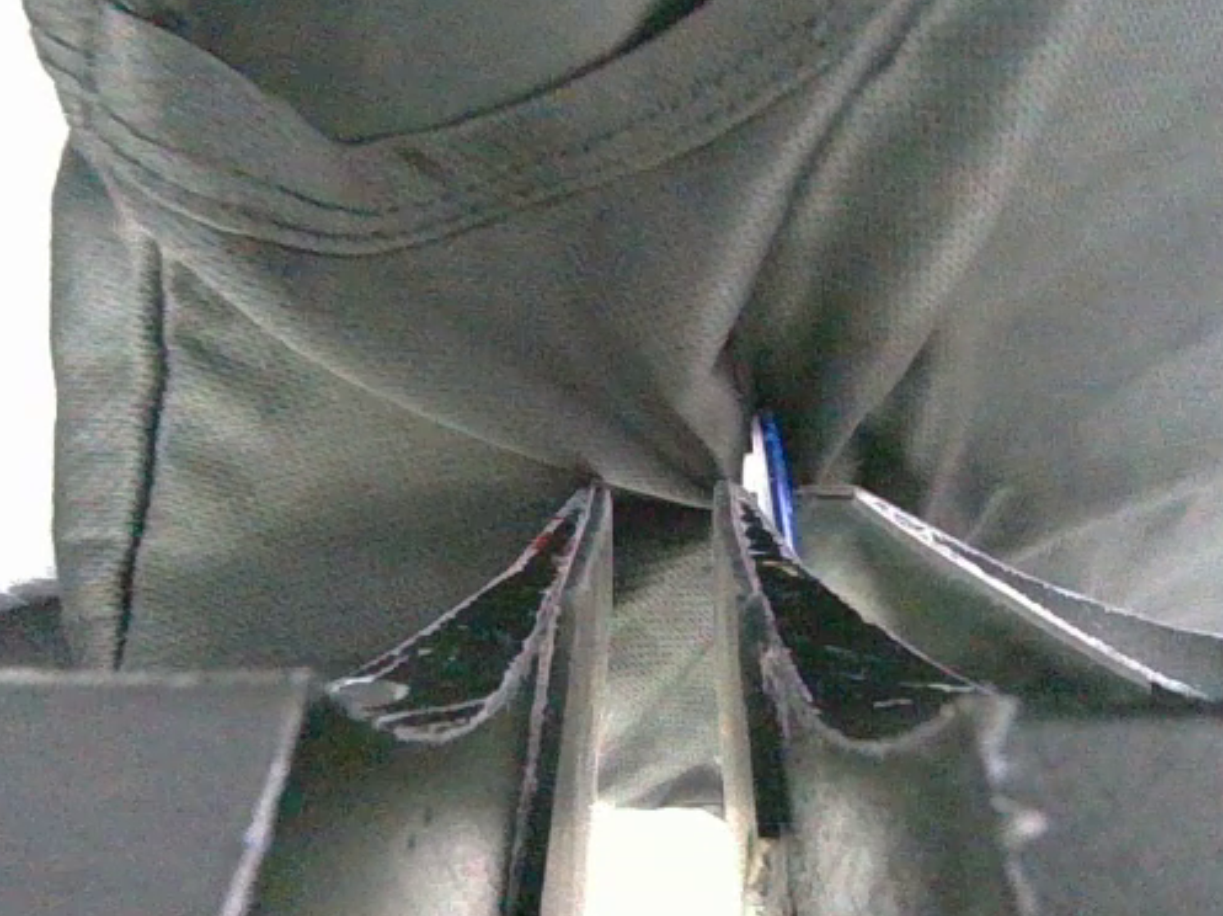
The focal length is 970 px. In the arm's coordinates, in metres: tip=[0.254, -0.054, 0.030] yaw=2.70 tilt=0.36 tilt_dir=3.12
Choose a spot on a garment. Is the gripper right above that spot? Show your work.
Garment: pixel (1017, 168)
Where the gripper would land: (638, 460)
Gap right in the image ≈ 0.065 m
Gap up in the image ≈ 0.037 m
Image right, in the arm's axes = (cos(yaw), sin(yaw)) = (cos(2.70), sin(2.70)) = (-0.904, 0.427)
Image up, in the arm's axes = (-sin(yaw), cos(yaw)) = (-0.427, -0.904)
Move = gap right × image right + gap up × image up = 0.065 × (-0.904, 0.427) + 0.037 × (-0.427, -0.904) = (-0.075, -0.006) m
Goal = tip + move = (0.254, -0.054) + (-0.075, -0.006) = (0.179, -0.060) m
Length of the move = √((-0.075)² + (-0.006)²) = 0.075 m
Lined up (within 0.02 m)? 0.075 ≥ 0.02, so no
